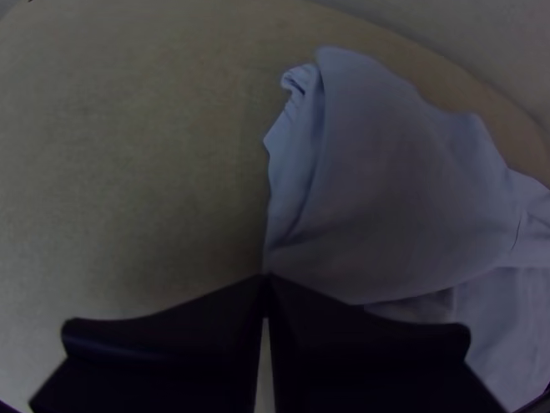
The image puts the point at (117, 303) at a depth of 11 cm.
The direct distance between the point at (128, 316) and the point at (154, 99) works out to 12 cm.
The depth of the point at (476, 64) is 31 cm.
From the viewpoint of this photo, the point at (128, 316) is 11 cm away.
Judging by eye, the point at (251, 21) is 21 cm from the camera.
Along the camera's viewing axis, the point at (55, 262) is 10 cm out.
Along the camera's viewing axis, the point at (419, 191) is 14 cm out.
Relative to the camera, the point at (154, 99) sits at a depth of 15 cm.
